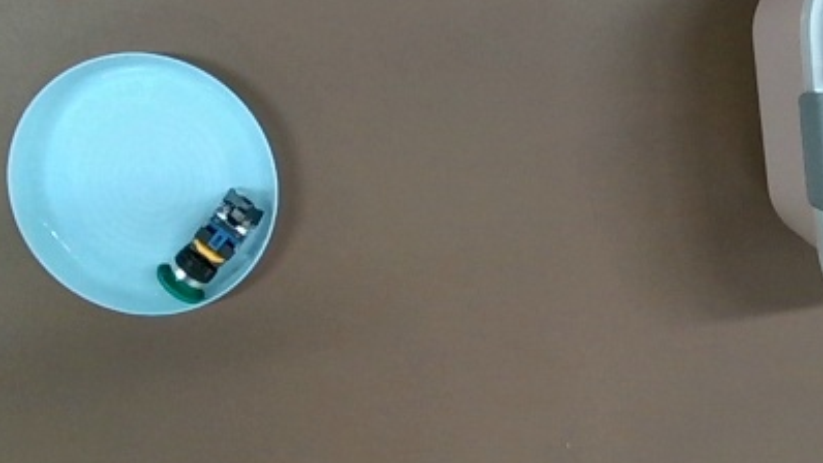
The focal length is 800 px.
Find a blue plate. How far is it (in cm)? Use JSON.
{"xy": [127, 151], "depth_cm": 56.1}
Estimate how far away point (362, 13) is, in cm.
54.7
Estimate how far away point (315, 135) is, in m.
0.564
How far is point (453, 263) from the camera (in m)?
0.585
